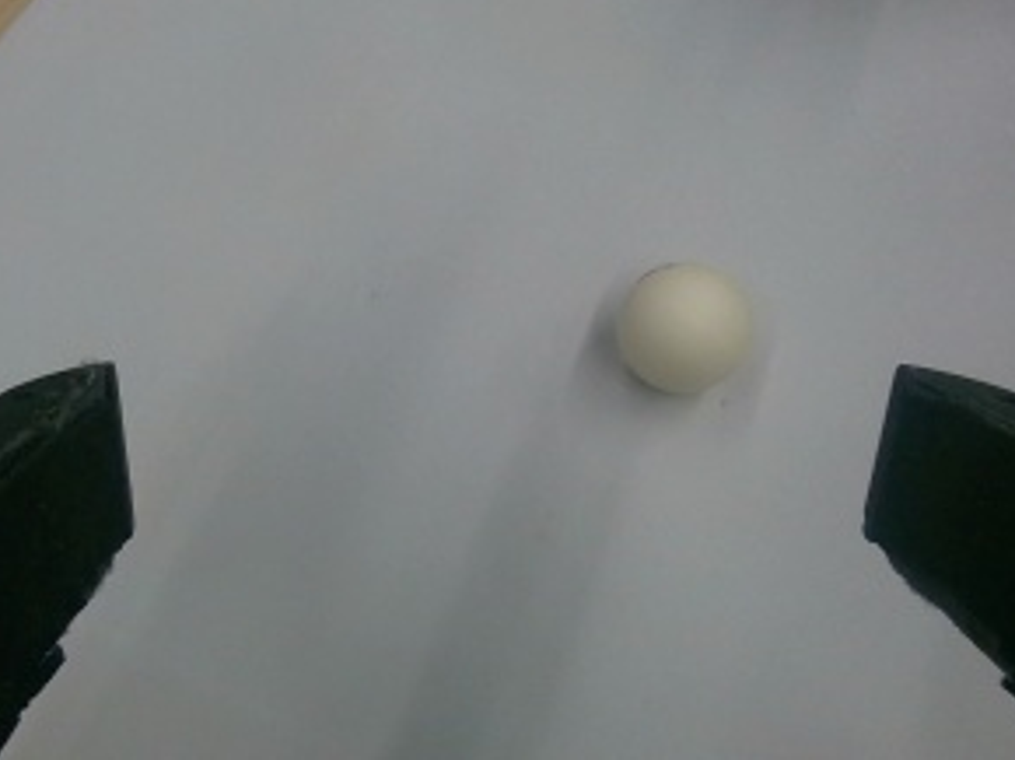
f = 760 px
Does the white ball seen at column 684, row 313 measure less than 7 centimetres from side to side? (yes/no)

Yes

